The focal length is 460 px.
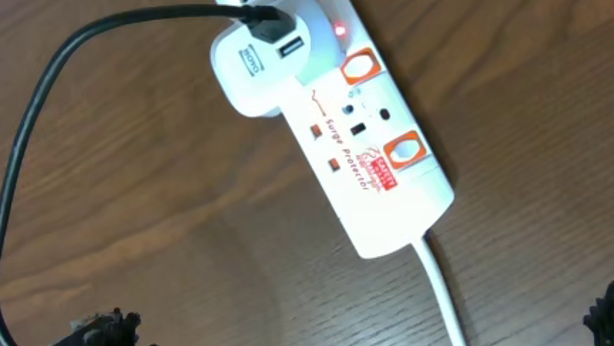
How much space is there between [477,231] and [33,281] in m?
0.33

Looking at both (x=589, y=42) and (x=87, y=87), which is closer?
(x=589, y=42)

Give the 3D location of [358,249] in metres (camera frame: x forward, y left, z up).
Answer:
(0.268, -0.030, -0.045)

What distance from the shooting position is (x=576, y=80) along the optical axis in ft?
0.82

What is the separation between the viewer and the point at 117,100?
335mm

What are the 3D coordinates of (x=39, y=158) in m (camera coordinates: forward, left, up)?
(0.358, 0.196, 0.011)

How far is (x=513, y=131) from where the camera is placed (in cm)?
26.1

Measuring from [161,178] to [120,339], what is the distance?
24.7 cm

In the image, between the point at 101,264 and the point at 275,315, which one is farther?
the point at 101,264

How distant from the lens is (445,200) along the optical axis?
25.5 centimetres

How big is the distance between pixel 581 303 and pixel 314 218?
169 millimetres

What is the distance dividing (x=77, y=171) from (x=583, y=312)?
0.35 m

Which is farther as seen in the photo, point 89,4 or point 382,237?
point 89,4

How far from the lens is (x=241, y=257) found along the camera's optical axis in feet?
1.04

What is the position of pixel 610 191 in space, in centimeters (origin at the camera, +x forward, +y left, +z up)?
(24.8, -17.3, -1.1)

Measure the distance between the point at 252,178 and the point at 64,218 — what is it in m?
0.15

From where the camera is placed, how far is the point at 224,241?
321mm

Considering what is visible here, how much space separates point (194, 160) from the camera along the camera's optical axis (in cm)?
32.1

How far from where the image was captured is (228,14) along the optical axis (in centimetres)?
19.2

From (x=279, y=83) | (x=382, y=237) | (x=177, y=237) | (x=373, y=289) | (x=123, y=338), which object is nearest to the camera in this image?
(x=123, y=338)

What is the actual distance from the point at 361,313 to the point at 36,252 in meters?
0.25

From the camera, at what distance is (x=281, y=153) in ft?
0.99

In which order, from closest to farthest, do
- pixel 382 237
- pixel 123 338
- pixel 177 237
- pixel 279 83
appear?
1. pixel 123 338
2. pixel 279 83
3. pixel 382 237
4. pixel 177 237
